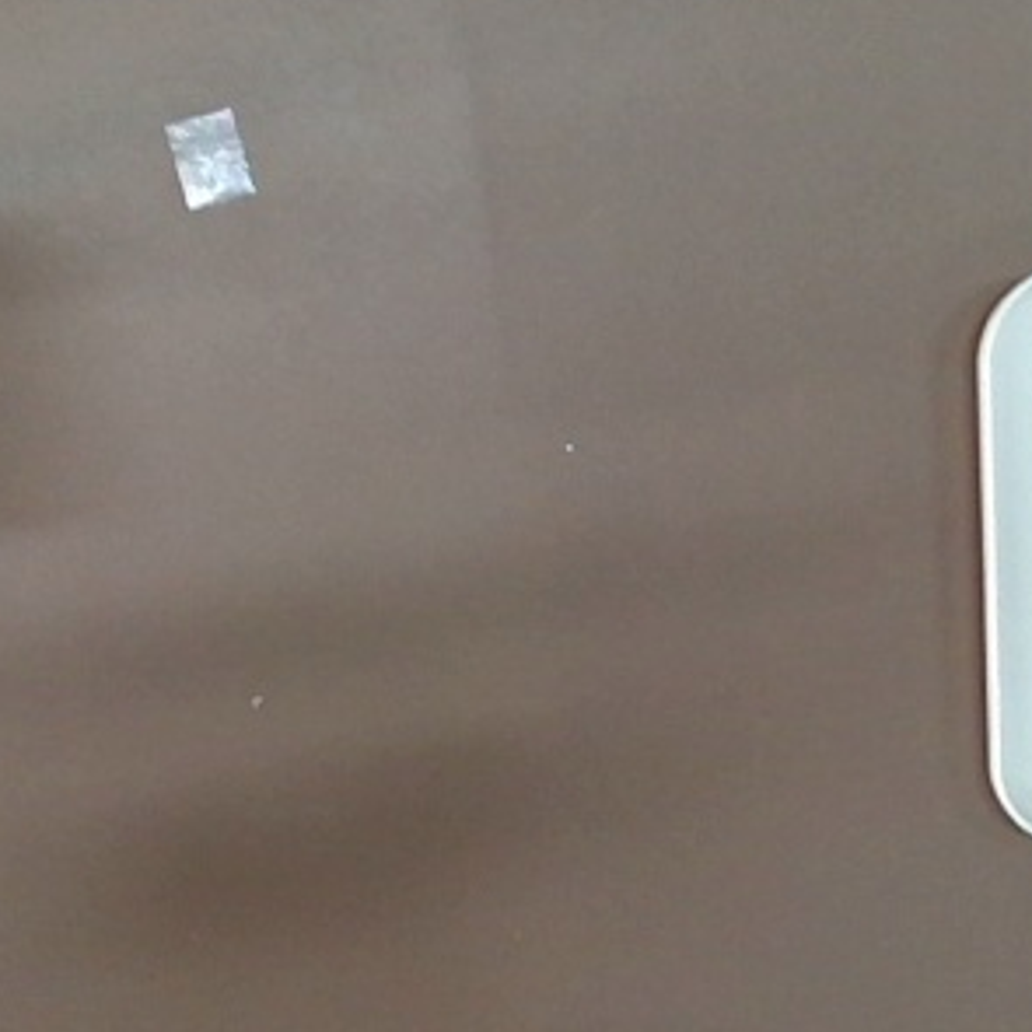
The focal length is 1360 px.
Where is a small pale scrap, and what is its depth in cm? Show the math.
Location: (204, 145)
Edges: (198, 115), (222, 199)
Apparent size = √((222 − 198)² + (199 − 115)²) = 87 px
Physical size ≈ 3.0 cm
Distance = focal length × physical size ÷ apparent size = 1360 × 3.0 ÷ 87 = 46.9 cm
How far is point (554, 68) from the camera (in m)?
0.47
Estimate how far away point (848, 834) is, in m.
0.52
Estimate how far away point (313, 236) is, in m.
0.47
